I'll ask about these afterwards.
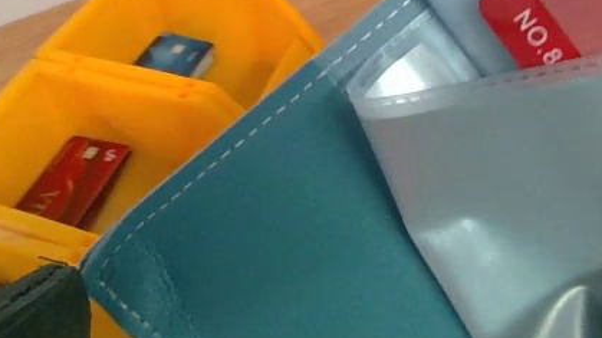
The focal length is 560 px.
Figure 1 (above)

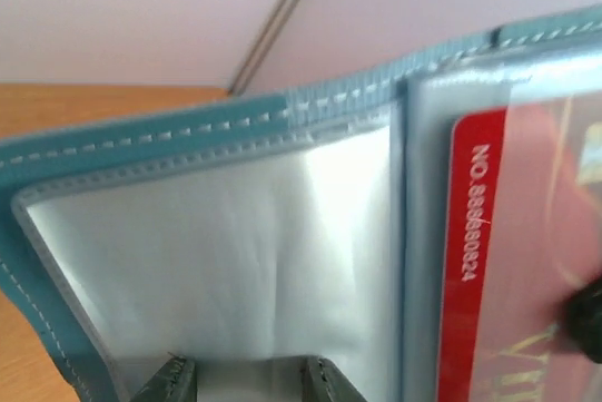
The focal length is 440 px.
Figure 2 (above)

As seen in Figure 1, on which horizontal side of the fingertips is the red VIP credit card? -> left
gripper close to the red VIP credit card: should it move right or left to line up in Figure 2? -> right
